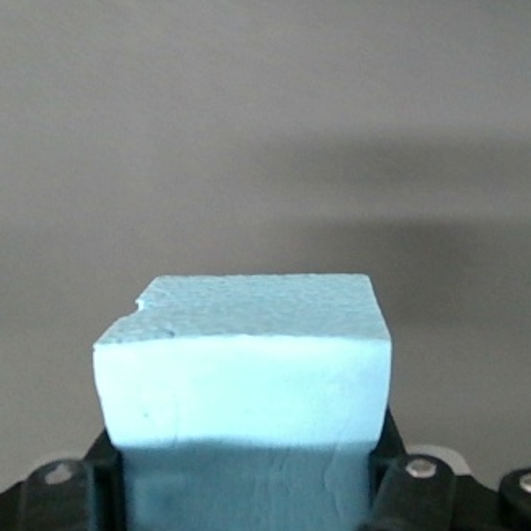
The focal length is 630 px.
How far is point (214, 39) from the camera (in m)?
0.36
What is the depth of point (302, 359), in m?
0.12
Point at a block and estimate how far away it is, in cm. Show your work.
Pixel: (240, 383)
Edge pixels: (108, 431), (378, 431)
Apparent size = 378 - 108 = 270 px
Actual size: about 5.2 cm
Depth = focal length * actual size / apparent size = 630 * 5.2 / 270 = 12.1 cm
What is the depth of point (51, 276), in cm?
39.4
